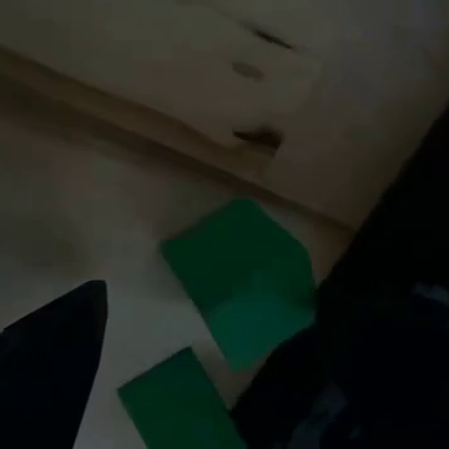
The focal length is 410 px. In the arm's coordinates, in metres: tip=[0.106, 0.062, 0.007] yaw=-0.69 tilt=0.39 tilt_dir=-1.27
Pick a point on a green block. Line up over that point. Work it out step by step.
Green block: at (237, 260)
Spot straight below the gripper: (214, 295)
Error right in the picture ~ 0.006 m
Error up in the picture ~ 0.010 m
Picture right, in the arm's axes = (cos(yaw), sin(yaw)) = (cos(-0.69), sin(-0.69)) = (0.771, -0.637)
Picture up, in the arm's axes = (-sin(yaw), cos(yaw)) = (0.637, 0.771)
Move = error right * picture right + error up * picture up = 0.006 * (0.771, -0.637) + 0.010 * (0.637, 0.771) = (0.011, 0.004) m
Target = tip + move = (0.106, 0.062) + (0.011, 0.004) = (0.117, 0.066) m
Length of the move = sqrt(0.011**2 + 0.004**2) = 0.012 m
Lined up to begin with (within 0.02 m)? 0.012 < 0.02, so yes
